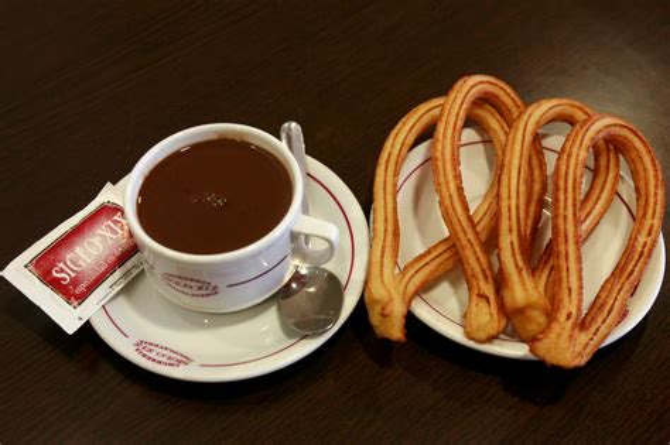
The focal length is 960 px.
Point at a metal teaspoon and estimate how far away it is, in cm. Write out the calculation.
Position in the image: (308, 283)
Edges: (294, 122), (314, 331)
Apparent size = √((314 - 294)² + (331 - 122)²) = 210 px
True size ≈ 11.9 cm
Depth = focal length · true size / apparent size = 960 · 11.9 / 210 = 54.4 cm
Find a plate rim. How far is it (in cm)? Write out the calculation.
Position in the image: (498, 342)
Edges: (371, 215), (628, 331)
Apparent size = √((628 - 371)² + (331 - 215)²) = 282 px
True size ≈ 15.9 cm
Depth = focal length · true size / apparent size = 960 · 15.9 / 282 = 54.1 cm
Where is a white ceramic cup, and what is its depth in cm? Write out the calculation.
Position in the image: (235, 264)
Edges: (125, 208), (328, 259)
Apparent size = √((328 - 125)² + (259 - 208)²) = 209 px
True size ≈ 11.3 cm
Depth = focal length · true size / apparent size = 960 · 11.3 / 209 = 51.9 cm
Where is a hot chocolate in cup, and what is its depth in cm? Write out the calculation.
Position in the image: (221, 216)
Edges: (133, 171), (320, 264)
Apparent size = √((320 - 133)² + (264 - 171)²) = 209 px
True size ≈ 11.3 cm
Depth = focal length · true size / apparent size = 960 · 11.3 / 209 = 51.9 cm
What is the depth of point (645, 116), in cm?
68.7
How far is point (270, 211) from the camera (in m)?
0.52
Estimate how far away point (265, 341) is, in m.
0.54
